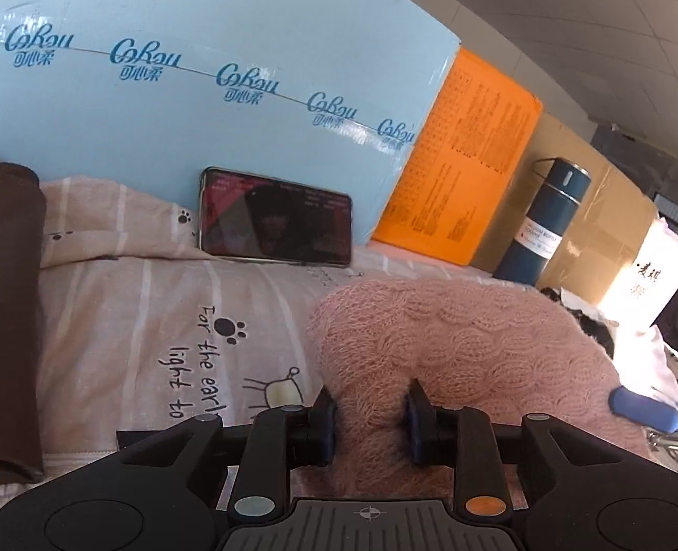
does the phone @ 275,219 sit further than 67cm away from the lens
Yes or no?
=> no
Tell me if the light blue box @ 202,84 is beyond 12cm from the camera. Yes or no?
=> yes
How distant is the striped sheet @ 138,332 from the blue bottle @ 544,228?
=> 52cm
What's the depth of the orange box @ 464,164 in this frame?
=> 51cm
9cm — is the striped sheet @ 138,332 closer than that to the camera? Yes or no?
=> no
